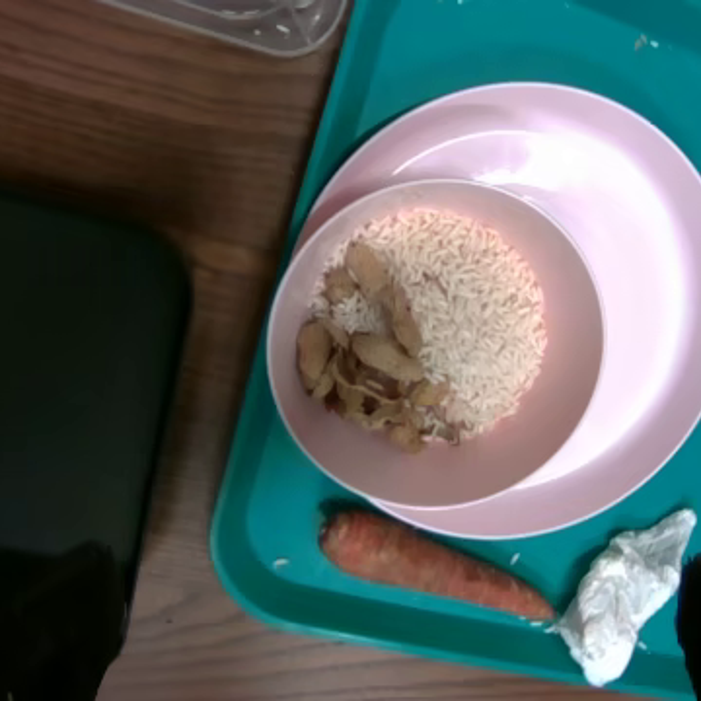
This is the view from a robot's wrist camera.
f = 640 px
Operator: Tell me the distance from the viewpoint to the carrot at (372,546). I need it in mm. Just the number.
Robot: 265
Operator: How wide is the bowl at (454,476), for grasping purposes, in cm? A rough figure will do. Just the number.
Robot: 12
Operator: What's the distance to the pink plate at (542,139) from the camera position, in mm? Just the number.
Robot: 251
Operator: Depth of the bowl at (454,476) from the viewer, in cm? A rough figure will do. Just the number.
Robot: 25
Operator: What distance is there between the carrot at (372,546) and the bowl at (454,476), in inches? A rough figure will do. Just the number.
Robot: 2
